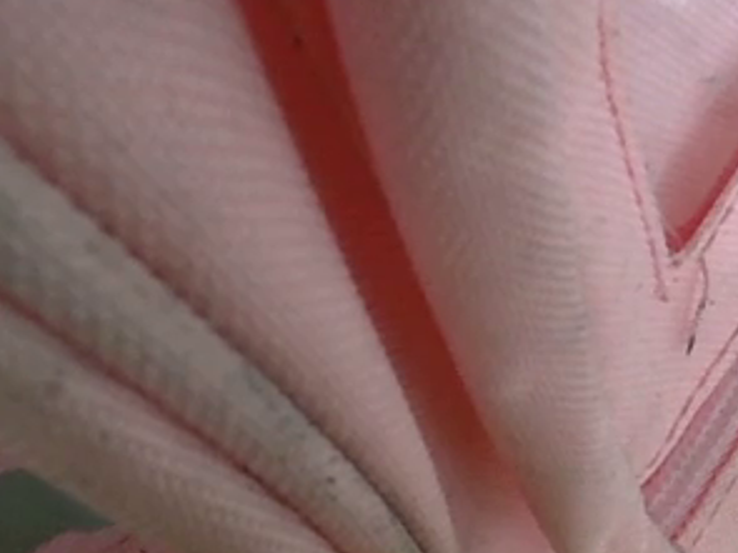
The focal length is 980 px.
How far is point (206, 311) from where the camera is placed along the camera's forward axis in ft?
0.197

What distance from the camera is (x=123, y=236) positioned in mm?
56

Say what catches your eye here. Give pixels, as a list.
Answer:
- bag [126,61]

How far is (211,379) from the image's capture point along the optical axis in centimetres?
6.0

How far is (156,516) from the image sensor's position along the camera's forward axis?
0.060 meters

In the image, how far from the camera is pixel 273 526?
0.064 meters
